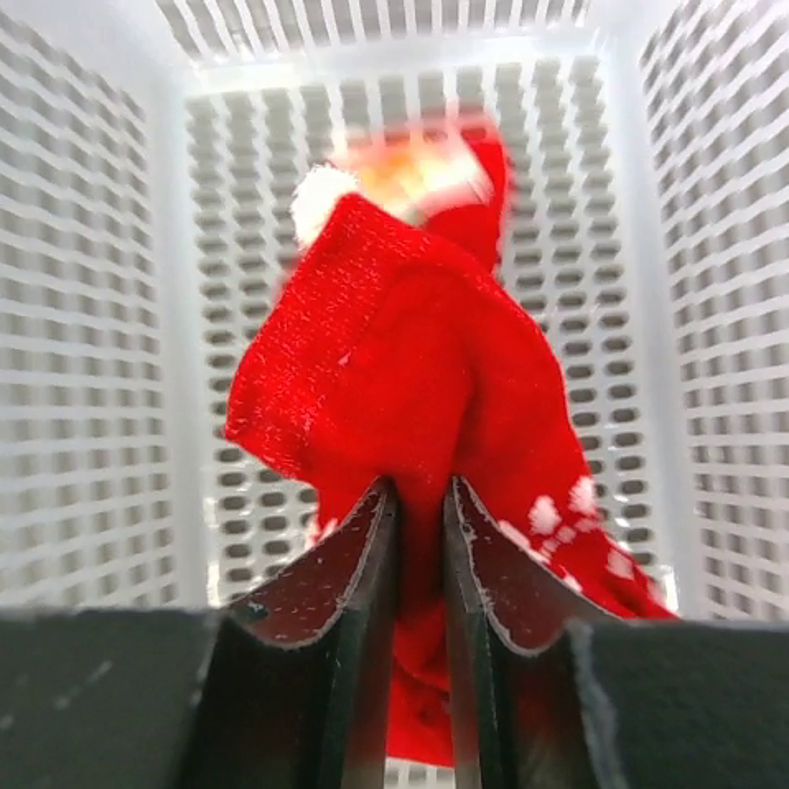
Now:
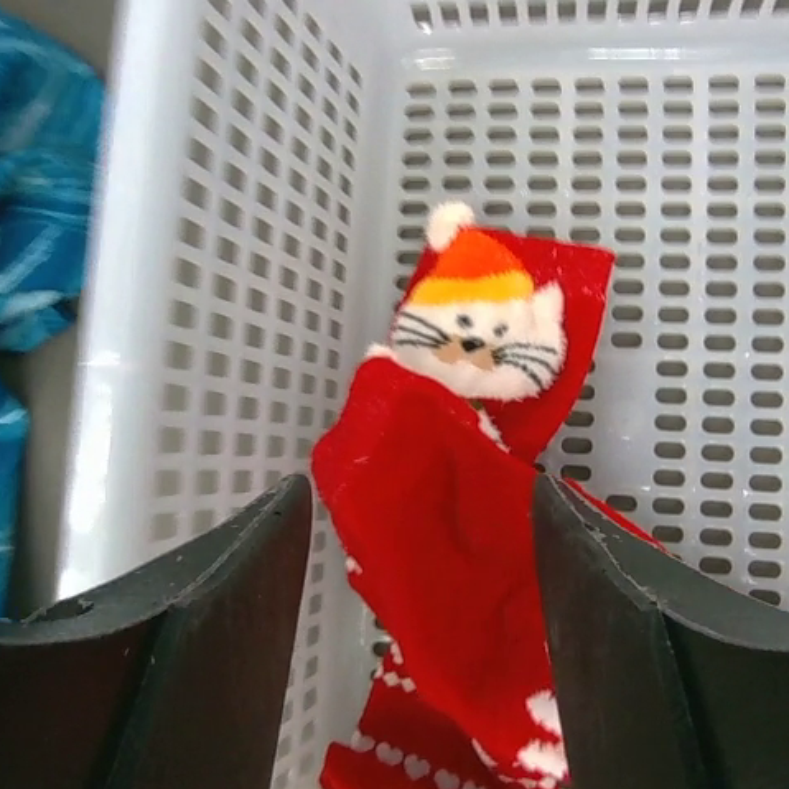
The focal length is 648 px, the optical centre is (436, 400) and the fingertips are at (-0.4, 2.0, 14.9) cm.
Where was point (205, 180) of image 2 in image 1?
out of view
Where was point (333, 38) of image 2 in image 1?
[100, 72]
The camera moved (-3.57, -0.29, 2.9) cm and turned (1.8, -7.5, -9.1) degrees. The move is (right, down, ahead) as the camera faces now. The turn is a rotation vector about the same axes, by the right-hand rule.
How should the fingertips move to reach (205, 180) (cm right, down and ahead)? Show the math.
Match in image 1: out of view, so can't triangulate
Depth by eye ~ 16.3 cm
Right of the camera = (x - centre x) * depth / focal length = (205 - 436) * 16.3 / 648 = -5.8 cm
Down from the camera = (y - centre y) * depth / focal length = (180 - 400) * 16.3 / 648 = -5.5 cm
Offset = (right, down, depth) - fingertips = (-5.8, -5.5, 16.3) - (-0.4, 2.0, 14.9) = (-5.4, -7.5, 1.4) cm
Between the fingers? no
